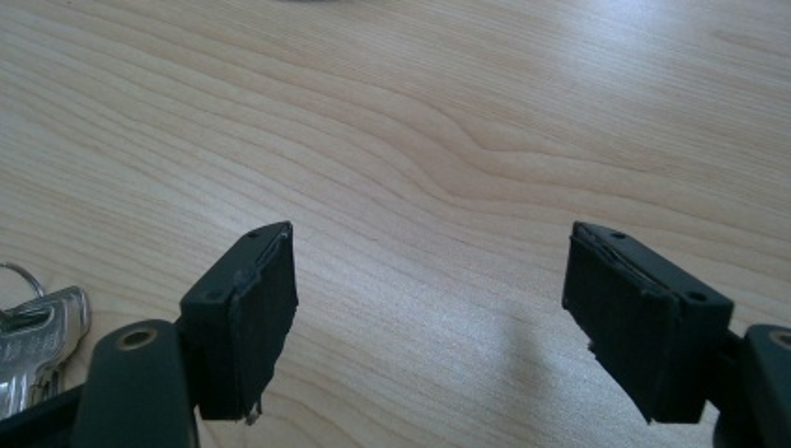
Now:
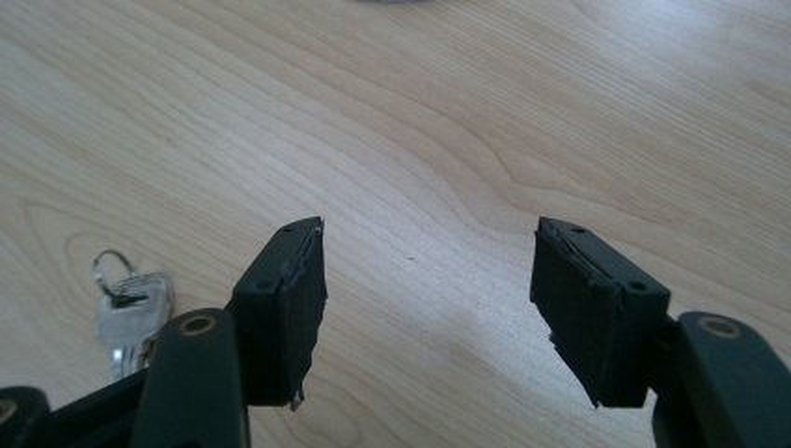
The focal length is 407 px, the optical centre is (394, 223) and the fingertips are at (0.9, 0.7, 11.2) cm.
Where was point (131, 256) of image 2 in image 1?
[41, 274]
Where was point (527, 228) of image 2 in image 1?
[503, 194]
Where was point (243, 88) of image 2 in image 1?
[180, 90]
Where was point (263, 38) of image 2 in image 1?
[203, 43]
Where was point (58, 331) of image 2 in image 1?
out of view
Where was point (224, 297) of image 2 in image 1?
[157, 309]
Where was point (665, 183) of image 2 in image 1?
[646, 132]
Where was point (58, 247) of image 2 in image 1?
out of view
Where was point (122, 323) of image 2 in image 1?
[14, 349]
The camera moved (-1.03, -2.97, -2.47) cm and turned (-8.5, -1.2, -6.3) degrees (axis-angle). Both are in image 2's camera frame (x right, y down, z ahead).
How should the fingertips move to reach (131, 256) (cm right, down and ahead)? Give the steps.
In image 1: (41, 274)
Lens distortion: small
Corrected for the turn = (41, 274) rotated by (8.5, 1.2, 6.3) degrees = (56, 175)
Parallax in y = 175 - 256 = -81 px
Pixels from centre = 175 - 223 = -48 px
Depth = (focal length · move down - pixels from centre · move ahead) / parallax = (407 · (-2.97) - (-48) · (-2.47)) / (-81) = (-1208.79 - 118.56) / (-81) = -1327.35 / (-81) = 16.4 cm
Right of the camera = (x - centre x) · depth / focal length = (131 - 394) · 16.4 / 407 = -10.6 cm
Down from the camera = (y - centre y) · depth / focal length = (256 - 223) · 16.4 / 407 = 1.3 cm
Offset = (right, down, depth) - fingertips = (-10.6, 1.3, 16.4) - (0.9, 0.7, 11.2) = (-11.5, 0.6, 5.2) cm
If I closed now, would that point be between the fingertips? no
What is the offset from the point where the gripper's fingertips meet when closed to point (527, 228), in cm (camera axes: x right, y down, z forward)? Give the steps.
In image 1: (503, 194)
Lens distortion: small
Corrected for the turn = (503, 194) rotated by (8.5, 1.2, 6.3) degrees = (520, 145)
Parallax in y = 145 - 228 = -83 px
Pixels from centre = 145 - 223 = -78 px
Depth = (focal length · move down - pixels from centre · move ahead) / parallax = (407 · (-2.97) - (-78) · (-2.47)) / (-83) = (-1208.79 - 192.66) / (-83) = -1401.45 / (-83) = 16.9 cm
Right of the camera = (x - centre x) · depth / focal length = (527 - 394) · 16.9 / 407 = 5.5 cm
Down from the camera = (y - centre y) · depth / focal length = (228 - 223) · 16.9 / 407 = 0.2 cm
Offset = (right, down, depth) - fingertips = (5.5, 0.2, 16.9) - (0.9, 0.7, 11.2) = (4.6, -0.5, 5.7) cm
If I closed now, would that point be between the fingertips? no
